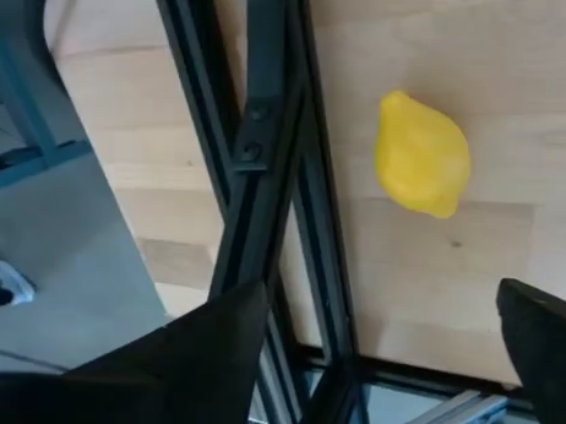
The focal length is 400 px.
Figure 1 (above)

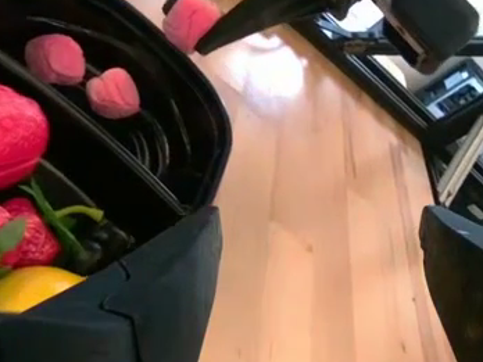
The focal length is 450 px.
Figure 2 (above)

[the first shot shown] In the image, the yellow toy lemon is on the right.
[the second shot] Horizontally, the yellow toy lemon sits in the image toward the left.
